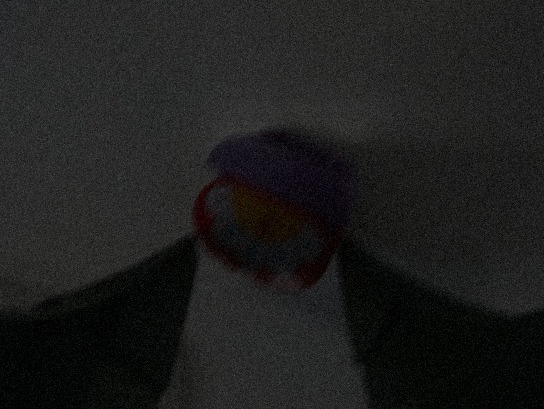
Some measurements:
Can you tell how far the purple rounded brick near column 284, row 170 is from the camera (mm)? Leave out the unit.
122
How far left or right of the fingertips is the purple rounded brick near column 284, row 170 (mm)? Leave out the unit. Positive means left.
-8
